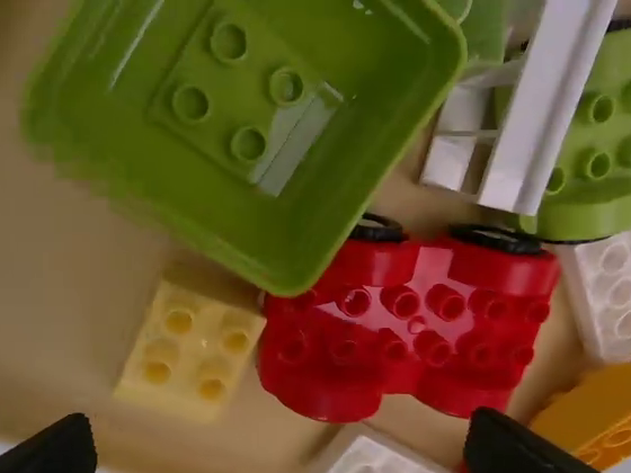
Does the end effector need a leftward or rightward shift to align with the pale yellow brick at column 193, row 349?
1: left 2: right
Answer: 1
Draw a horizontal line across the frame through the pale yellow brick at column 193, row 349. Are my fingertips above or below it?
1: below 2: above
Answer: 1
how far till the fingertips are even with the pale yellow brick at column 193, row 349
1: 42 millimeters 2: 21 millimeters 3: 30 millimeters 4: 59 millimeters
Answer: 1
